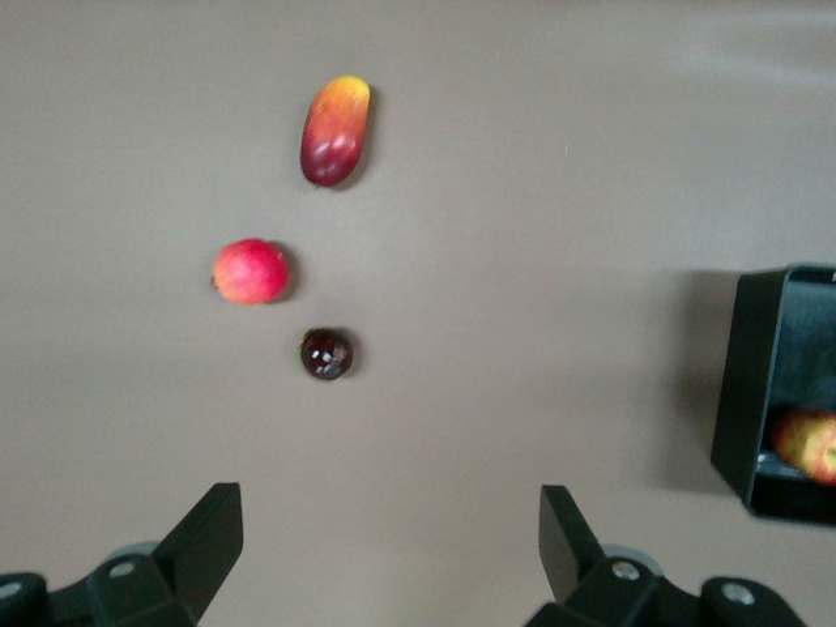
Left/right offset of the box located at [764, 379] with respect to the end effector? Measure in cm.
right: 32.8
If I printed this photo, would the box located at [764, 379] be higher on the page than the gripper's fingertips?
yes
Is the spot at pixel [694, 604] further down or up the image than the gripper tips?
down
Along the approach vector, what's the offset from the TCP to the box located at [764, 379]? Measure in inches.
11.9
